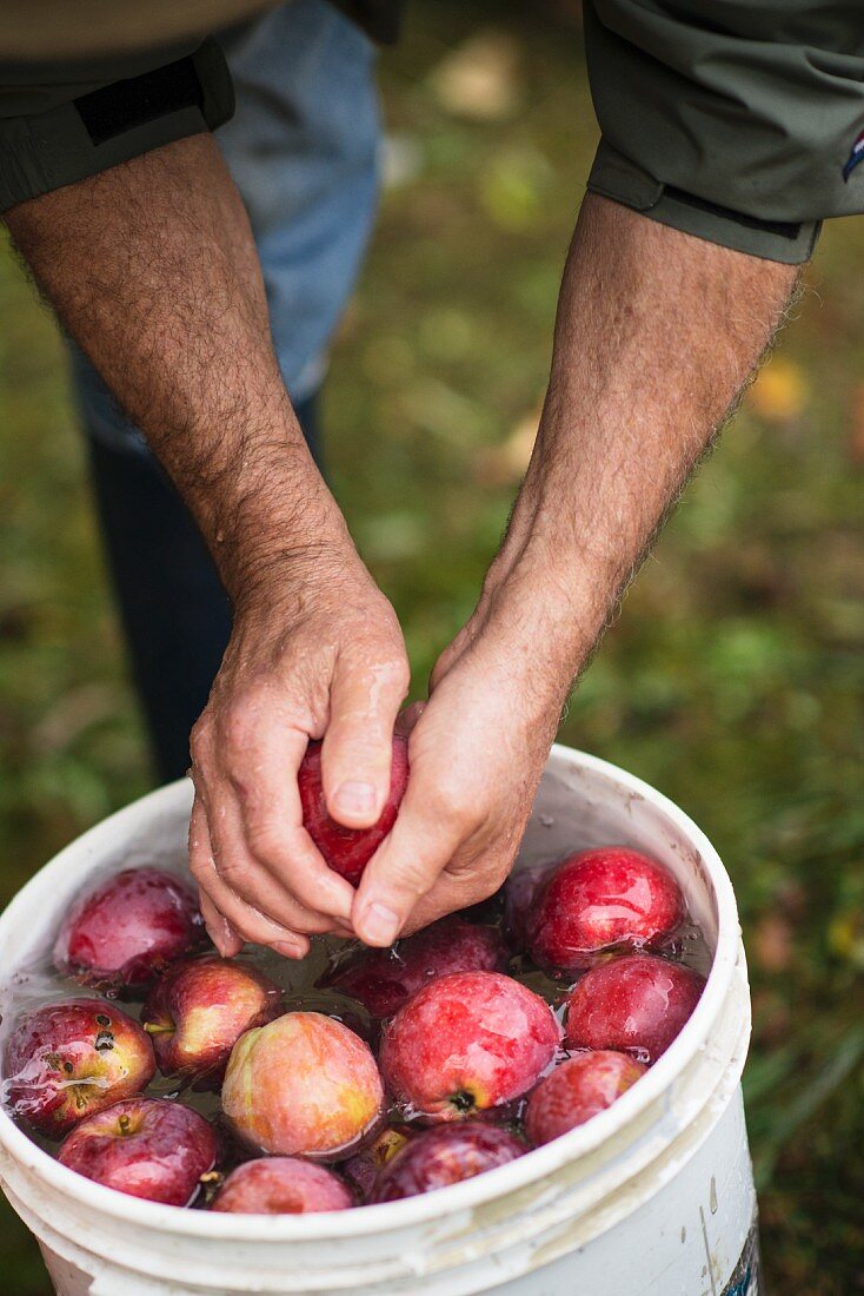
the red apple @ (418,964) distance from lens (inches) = 31.5
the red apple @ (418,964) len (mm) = 70
